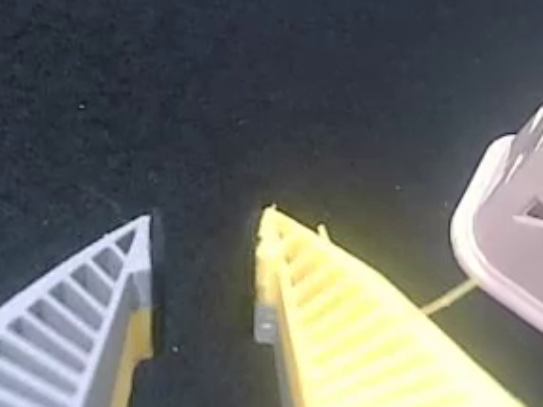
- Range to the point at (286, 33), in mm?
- 298 mm.
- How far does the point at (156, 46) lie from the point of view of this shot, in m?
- 0.272 m.
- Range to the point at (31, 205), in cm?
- It's roughly 22.6 cm from the lens.
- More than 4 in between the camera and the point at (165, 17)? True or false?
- true
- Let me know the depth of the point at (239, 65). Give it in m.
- It's about 0.281 m away.
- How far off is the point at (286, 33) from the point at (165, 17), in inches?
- About 1.7 in apart.
